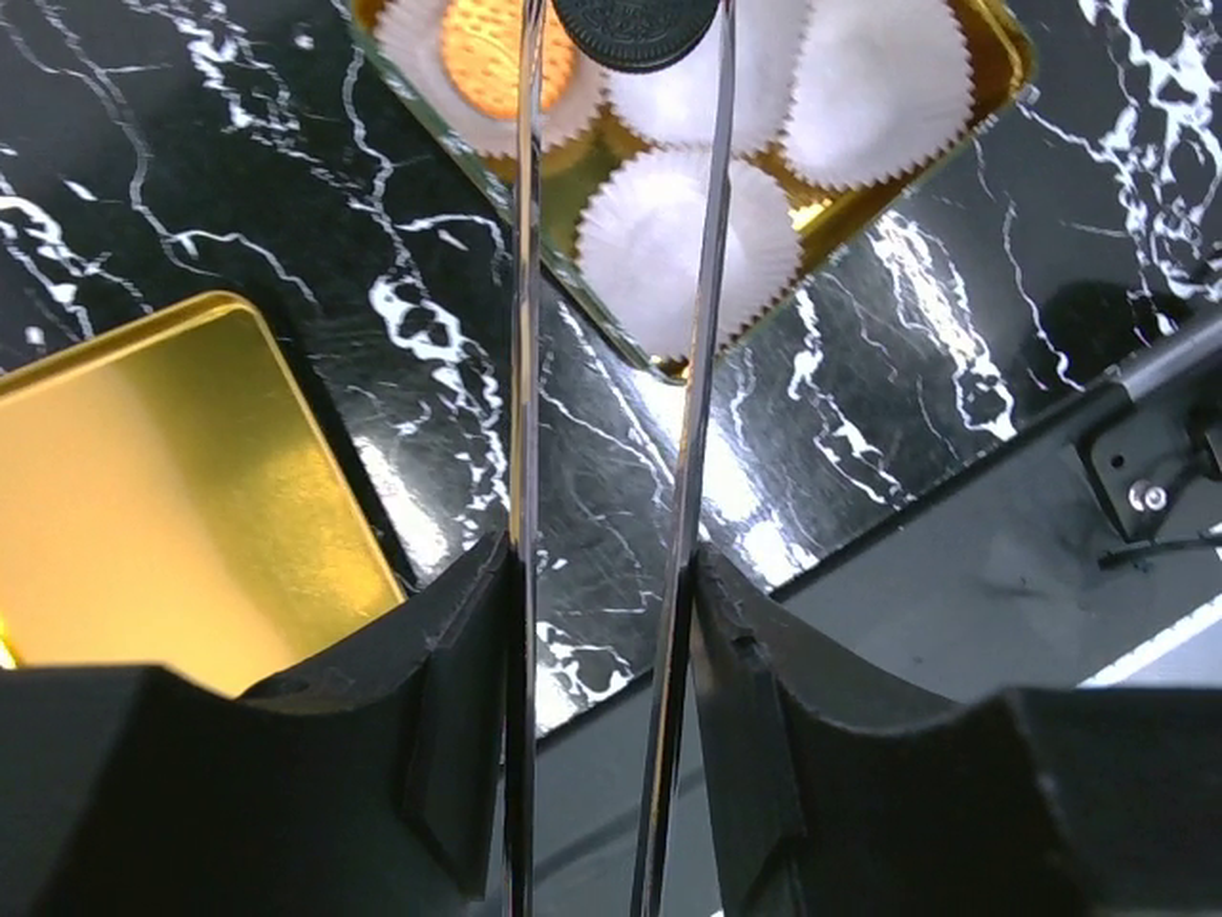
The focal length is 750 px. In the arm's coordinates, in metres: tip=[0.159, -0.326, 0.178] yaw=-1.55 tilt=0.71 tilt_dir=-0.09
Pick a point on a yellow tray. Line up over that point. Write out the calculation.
Yellow tray: at (184, 530)
Where the gripper would land: (568, 448)
Gap right in the picture ≈ -0.160 m
Gap up in the picture ≈ -0.035 m
Picture right, in the arm's axes = (cos(yaw), sin(yaw)) = (cos(-1.55), sin(-1.55)) = (0.021, -1.000)
Picture up, in the arm's axes = (-sin(yaw), cos(yaw)) = (1.000, 0.021)
Move = gap right × picture right + gap up × picture up = -0.160 × (0.021, -1.000) + (-0.035) × (1.000, 0.021) = (-0.038, 0.159) m
Target = tip + move = (0.159, -0.326) + (-0.038, 0.159) = (0.121, -0.167) m
Distance to move = √((-0.038)² + 0.159²) = 0.163 m
Lined up before moving (within 0.02 m)? 0.163 ≥ 0.02, so no
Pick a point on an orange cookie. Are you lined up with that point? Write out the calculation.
Orange cookie: at (482, 29)
Where the gripper would land: (568, 448)
Gap right in the picture ≈ -0.034 m
Gap up in the picture ≈ 0.155 m
Picture right, in the arm's axes = (cos(yaw), sin(yaw)) = (cos(-1.55), sin(-1.55)) = (0.021, -1.000)
Picture up, in the arm's axes = (-sin(yaw), cos(yaw)) = (1.000, 0.021)
Move = gap right × picture right + gap up × picture up = -0.034 × (0.021, -1.000) + 0.155 × (1.000, 0.021) = (0.154, 0.037) m
Target = tip + move = (0.159, -0.326) + (0.154, 0.037) = (0.313, -0.289) m
Distance to move = √(0.154² + 0.037²) = 0.158 m
Lined up (within 0.02 m)? 0.158 ≥ 0.02, so no
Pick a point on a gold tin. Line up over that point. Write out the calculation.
Gold tin: at (825, 218)
Where the gripper would land: (568, 448)
Gap right in the picture ≈ 0.096 m
Gap up in the picture ≈ 0.092 m
Picture right, in the arm's axes = (cos(yaw), sin(yaw)) = (cos(-1.55), sin(-1.55)) = (0.021, -1.000)
Picture up, in the arm's axes = (-sin(yaw), cos(yaw)) = (1.000, 0.021)
Move = gap right × picture right + gap up × picture up = 0.096 × (0.021, -1.000) + 0.092 × (1.000, 0.021) = (0.094, -0.094) m
Target = tip + move = (0.159, -0.326) + (0.094, -0.094) = (0.253, -0.420) m
Distance to move = √(0.094² + (-0.094)²) = 0.133 m
Lined up before moving (within 0.02 m)? 0.133 ≥ 0.02, so no
